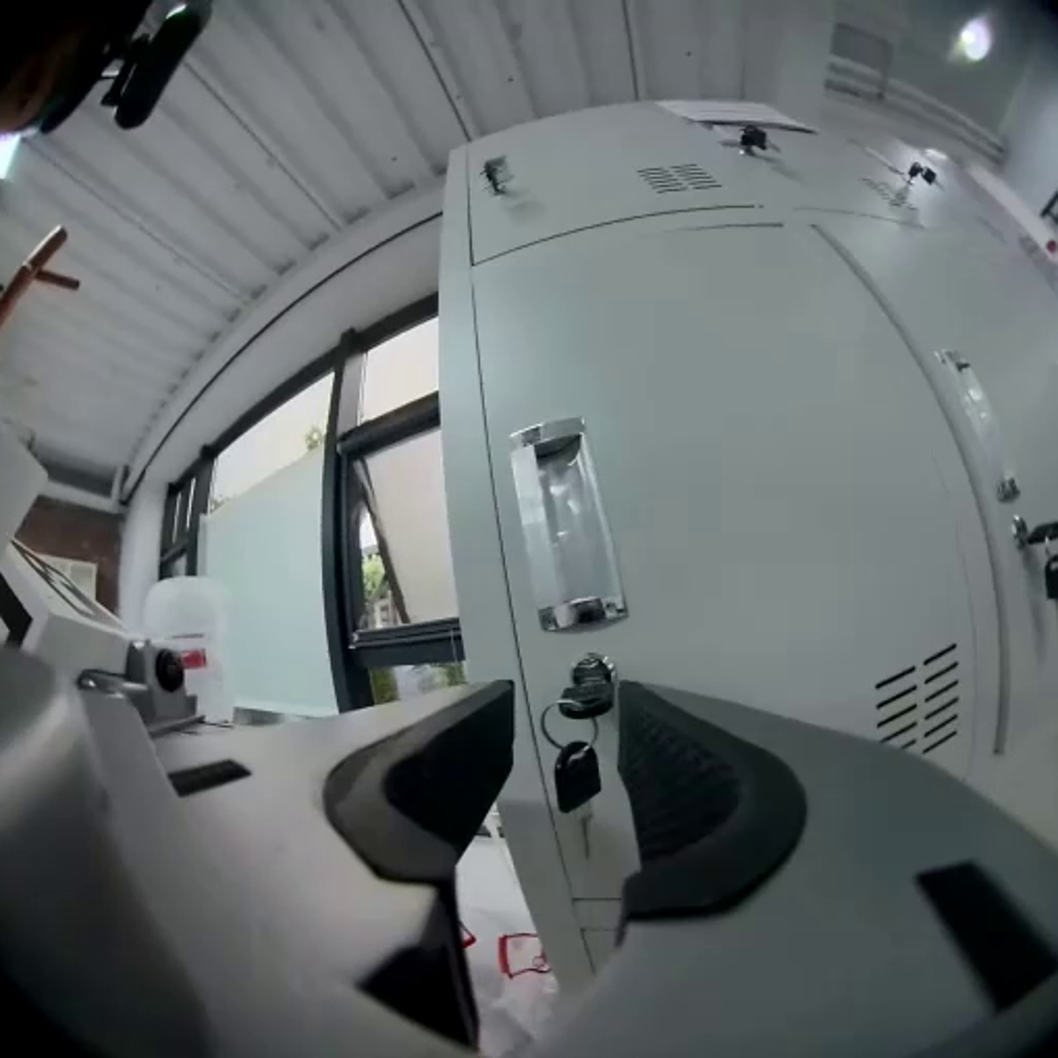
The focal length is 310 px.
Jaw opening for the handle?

Around 42 millimetres, I'd say.

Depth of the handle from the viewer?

153 millimetres from the camera.

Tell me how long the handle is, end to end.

around 108 millimetres

